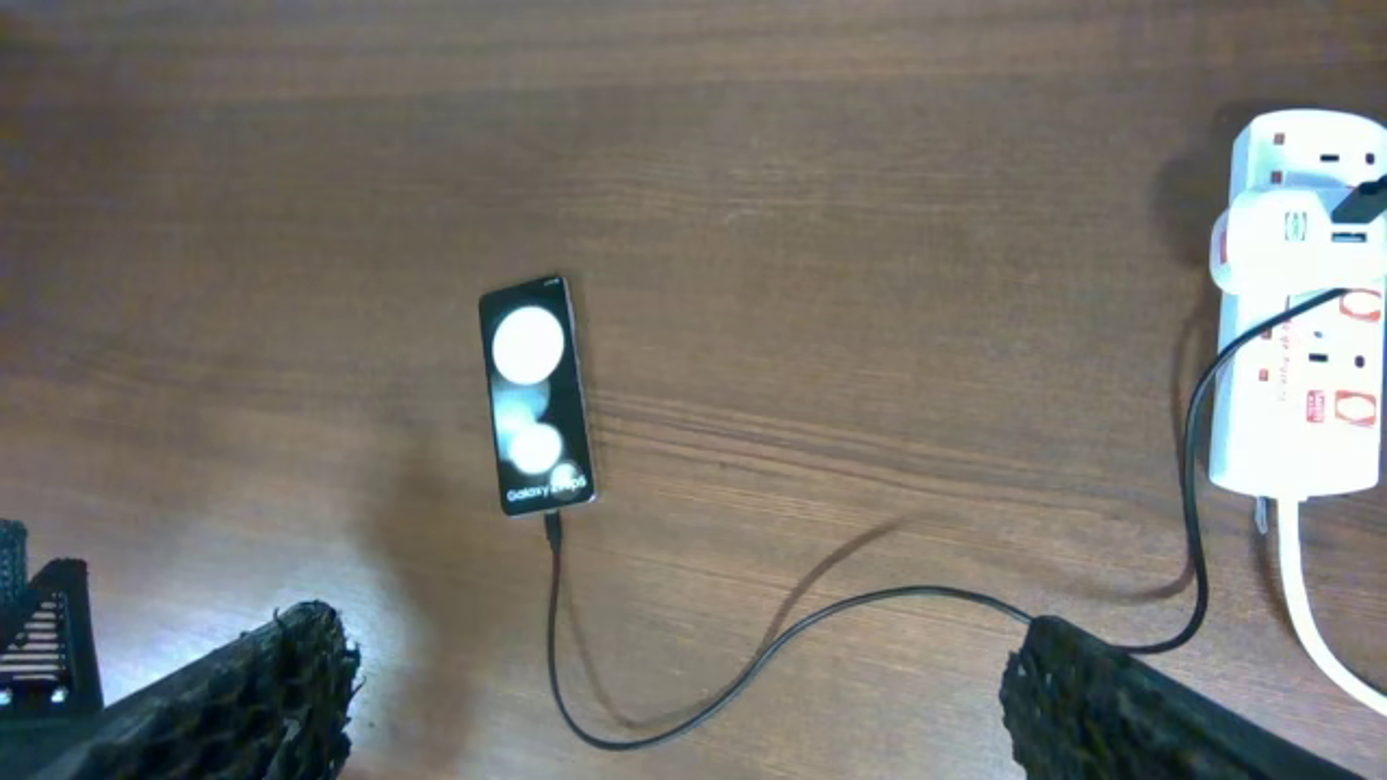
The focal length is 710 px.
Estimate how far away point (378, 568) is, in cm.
51.2
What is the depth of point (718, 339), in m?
0.473
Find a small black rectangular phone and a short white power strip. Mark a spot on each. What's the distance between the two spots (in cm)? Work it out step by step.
Small black rectangular phone: at (547, 475), depth ≈ 48.2 cm
Short white power strip: at (1297, 401), depth ≈ 35.3 cm
Gap in the image plane ≈ 40.9 cm
Depth gap = 48.2 - 35.3 = 12.9 cm
Straight-line distance = √(gap in the image plane² + depth gap²) = √(40.9² + 12.9²) = 42.9 cm
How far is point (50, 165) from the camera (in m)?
0.701
